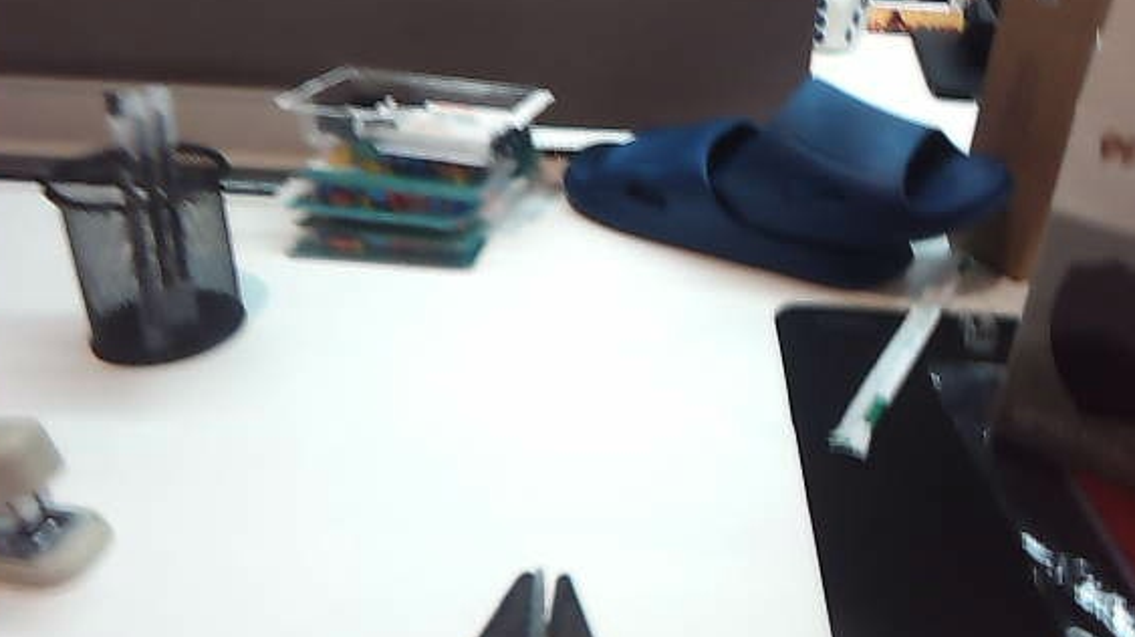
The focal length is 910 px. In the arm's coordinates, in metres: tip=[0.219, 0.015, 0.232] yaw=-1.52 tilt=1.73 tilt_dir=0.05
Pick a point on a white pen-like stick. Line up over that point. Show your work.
White pen-like stick: pixel (886, 379)
Spot straight below the gripper: below the picture
Gap right in the picture ≈ 0.147 m
Gap up in the picture ≈ 0.363 m
Picture right, in the arm's axes = (cos(yaw), sin(yaw)) = (cos(-1.52), sin(-1.52)) = (0.051, -0.999)
Picture up, in the arm's axes = (-sin(yaw), cos(yaw)) = (0.999, 0.051)
Move = gap right × picture right + gap up × picture up = 0.147 × (0.051, -0.999) + 0.363 × (0.999, 0.051) = (0.370, -0.128) m
Target = tip + move = (0.219, 0.015) + (0.370, -0.128) = (0.589, -0.113) m
Length of the move = √(0.370² + (-0.128)²) = 0.392 m
Lined up to begin with (within 0.02 m)? 0.392 ≥ 0.02, so no
